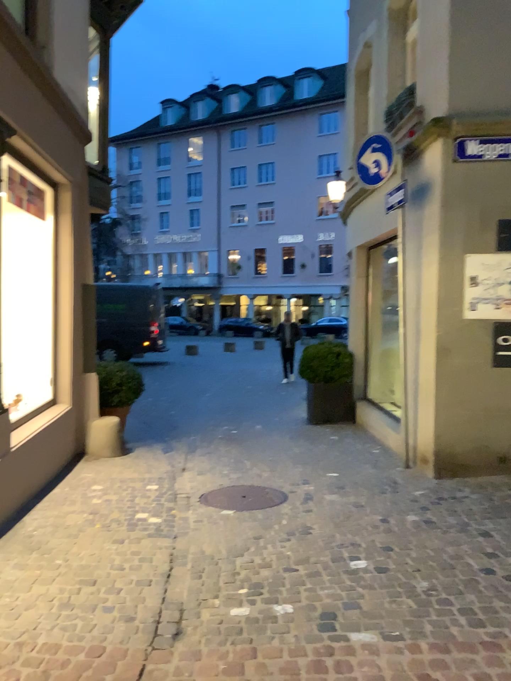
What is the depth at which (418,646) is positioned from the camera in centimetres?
236

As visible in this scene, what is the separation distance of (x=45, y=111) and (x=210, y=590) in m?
3.87

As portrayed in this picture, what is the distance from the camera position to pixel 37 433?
4535mm

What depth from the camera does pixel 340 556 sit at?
329 cm

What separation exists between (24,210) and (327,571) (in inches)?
143

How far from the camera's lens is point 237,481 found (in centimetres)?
497

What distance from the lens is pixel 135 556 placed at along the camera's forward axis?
3387 mm

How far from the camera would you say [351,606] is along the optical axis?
270cm

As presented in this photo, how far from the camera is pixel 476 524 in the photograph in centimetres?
377

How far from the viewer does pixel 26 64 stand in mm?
3949

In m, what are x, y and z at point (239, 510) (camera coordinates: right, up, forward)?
(-0.11, -1.34, 4.22)

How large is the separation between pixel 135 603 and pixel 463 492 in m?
2.82

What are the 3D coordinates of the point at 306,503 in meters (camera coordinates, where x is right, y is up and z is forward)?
(0.40, -1.31, 4.35)

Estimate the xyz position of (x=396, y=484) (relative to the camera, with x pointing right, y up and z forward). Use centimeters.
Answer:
(120, -127, 473)

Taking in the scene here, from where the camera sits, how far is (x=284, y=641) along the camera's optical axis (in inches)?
95.7

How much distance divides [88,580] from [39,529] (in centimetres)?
94
